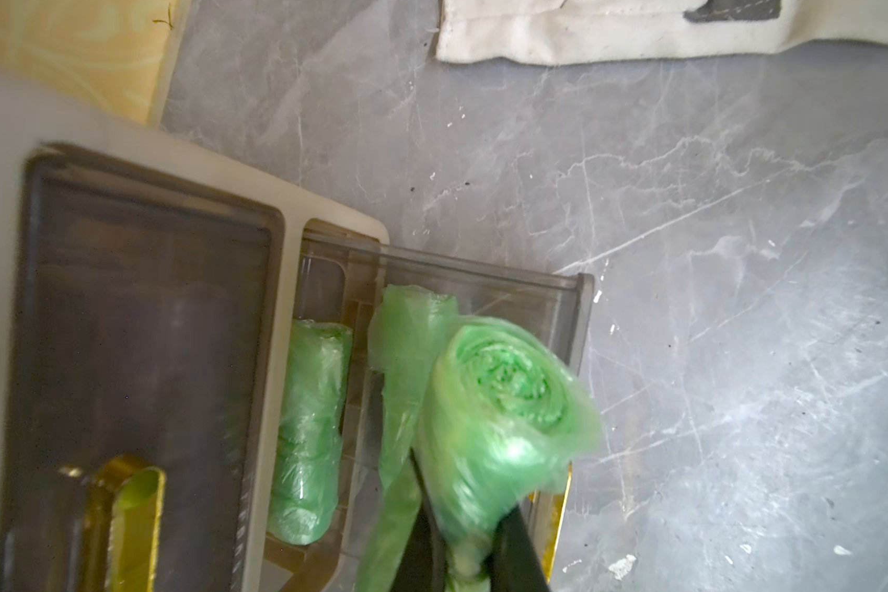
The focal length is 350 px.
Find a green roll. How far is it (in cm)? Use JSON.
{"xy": [309, 442], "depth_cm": 16.8}
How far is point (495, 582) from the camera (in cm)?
6.7
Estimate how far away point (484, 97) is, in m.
0.192
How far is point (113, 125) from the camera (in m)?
0.078
